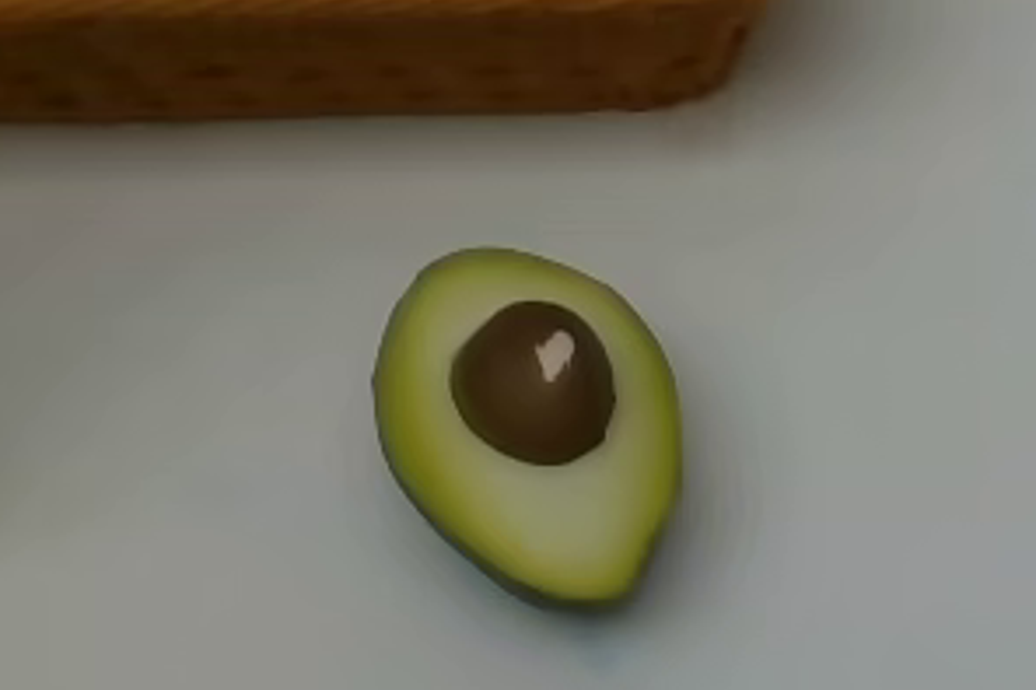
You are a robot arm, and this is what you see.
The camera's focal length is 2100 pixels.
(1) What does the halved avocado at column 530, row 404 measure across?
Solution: 7.2 centimeters, roughly.
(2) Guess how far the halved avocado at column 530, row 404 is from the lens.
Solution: Close to 44.1 centimeters.
